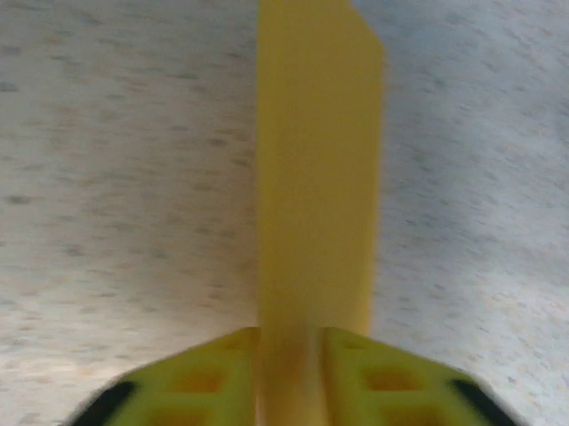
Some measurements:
[request] Roughly how far is the surface at (20, 373) from the slim orange-yellow paper plane at (316, 160) in the actual scene?
A. 6.6 centimeters B. 13.2 centimeters
[reply] B. 13.2 centimeters
[request] Guess how far the surface at (516, 408) is from the lens.
A. 20.0 centimeters B. 10.6 centimeters C. 5.6 centimeters
[reply] A. 20.0 centimeters
[request] What's the depth of the surface at (384, 130) in this frame?
A. 9.4 centimeters B. 15.8 centimeters
[reply] B. 15.8 centimeters
